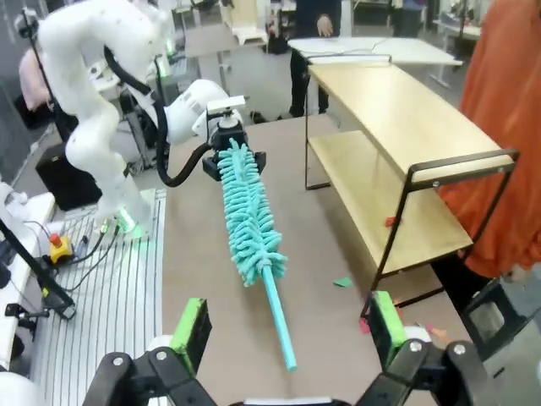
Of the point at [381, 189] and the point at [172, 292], the point at [172, 292] is lower.
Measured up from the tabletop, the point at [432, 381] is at 451mm.
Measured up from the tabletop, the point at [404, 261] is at 160mm.
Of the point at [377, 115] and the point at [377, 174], the point at [377, 115] is higher.
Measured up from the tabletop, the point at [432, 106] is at 336mm.
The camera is 556mm above the tabletop.
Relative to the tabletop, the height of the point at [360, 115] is 342mm.
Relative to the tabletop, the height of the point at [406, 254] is 160mm.
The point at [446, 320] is 0mm above the tabletop.
